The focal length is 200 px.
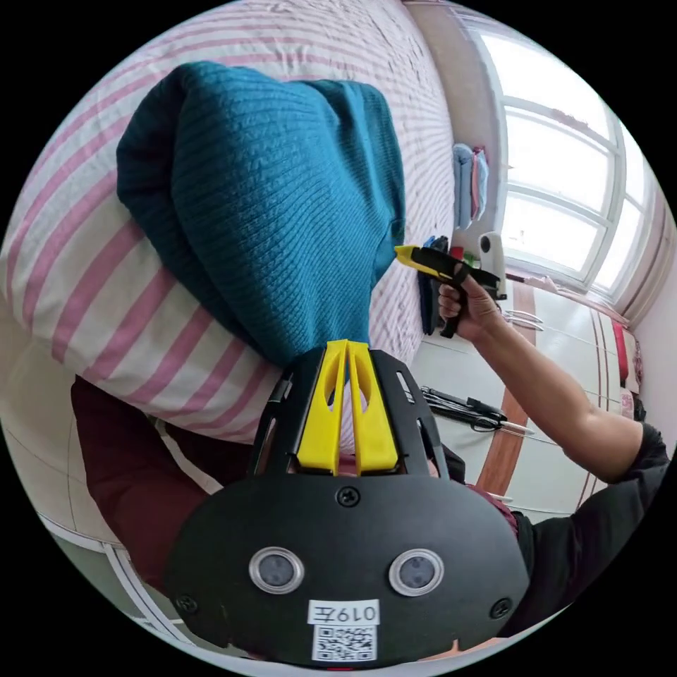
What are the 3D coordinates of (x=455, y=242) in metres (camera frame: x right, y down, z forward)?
(1.051, -0.926, 1.525)

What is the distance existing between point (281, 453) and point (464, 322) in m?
0.278

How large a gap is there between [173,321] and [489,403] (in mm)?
1351

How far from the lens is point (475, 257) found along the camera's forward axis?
1.525m

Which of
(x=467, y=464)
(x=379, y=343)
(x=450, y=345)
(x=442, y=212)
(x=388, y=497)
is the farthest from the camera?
(x=450, y=345)

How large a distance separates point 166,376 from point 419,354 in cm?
135.3

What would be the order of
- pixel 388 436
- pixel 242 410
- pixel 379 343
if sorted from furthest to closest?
1. pixel 379 343
2. pixel 242 410
3. pixel 388 436

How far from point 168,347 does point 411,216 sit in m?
0.448

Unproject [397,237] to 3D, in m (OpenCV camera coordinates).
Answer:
(0.076, -0.145, 0.247)

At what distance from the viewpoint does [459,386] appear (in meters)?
1.076

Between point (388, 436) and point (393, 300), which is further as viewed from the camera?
point (393, 300)

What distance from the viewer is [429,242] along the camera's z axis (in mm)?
517

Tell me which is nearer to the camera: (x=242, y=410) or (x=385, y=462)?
(x=385, y=462)

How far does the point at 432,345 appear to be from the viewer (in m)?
1.266

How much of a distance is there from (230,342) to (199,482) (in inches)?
36.63

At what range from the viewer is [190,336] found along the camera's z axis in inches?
3.48

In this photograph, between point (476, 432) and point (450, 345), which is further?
point (450, 345)

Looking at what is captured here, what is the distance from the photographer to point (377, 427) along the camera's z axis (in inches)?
2.83

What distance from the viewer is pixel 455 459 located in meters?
0.805

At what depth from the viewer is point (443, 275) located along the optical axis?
22.6 centimetres

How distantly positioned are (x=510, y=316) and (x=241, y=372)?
1658mm

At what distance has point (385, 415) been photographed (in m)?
0.076

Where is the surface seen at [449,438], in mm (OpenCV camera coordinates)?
(606, 543, 949)
